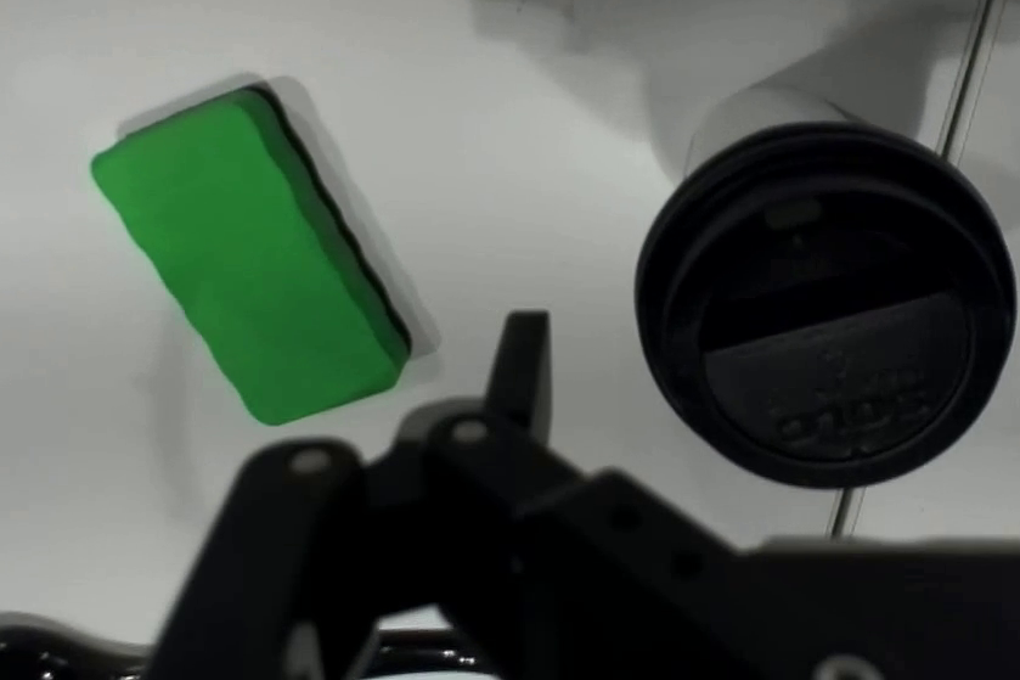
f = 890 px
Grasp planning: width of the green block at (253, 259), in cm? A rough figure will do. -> 6 cm
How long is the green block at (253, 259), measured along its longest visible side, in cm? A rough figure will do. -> 10 cm
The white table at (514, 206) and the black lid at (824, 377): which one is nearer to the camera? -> The black lid
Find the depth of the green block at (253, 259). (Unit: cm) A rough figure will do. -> 27 cm
